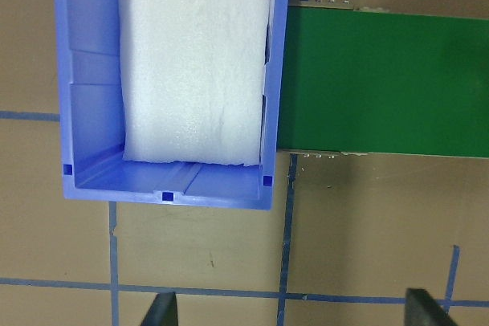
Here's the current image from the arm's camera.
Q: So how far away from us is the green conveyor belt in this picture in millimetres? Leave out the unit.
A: 402
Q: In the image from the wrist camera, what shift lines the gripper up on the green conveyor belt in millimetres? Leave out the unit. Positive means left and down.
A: -111, -120
